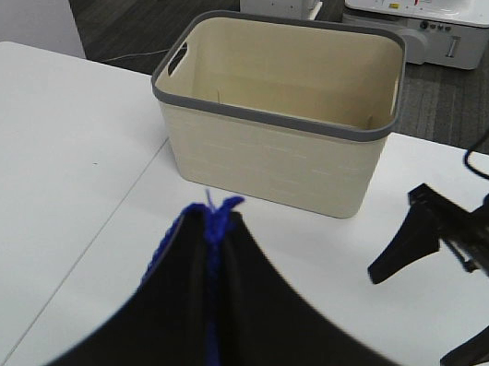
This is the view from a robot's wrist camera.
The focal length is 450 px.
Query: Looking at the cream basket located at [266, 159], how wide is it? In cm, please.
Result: about 35.6 cm
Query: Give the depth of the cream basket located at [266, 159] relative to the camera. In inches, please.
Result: about 27.1 in
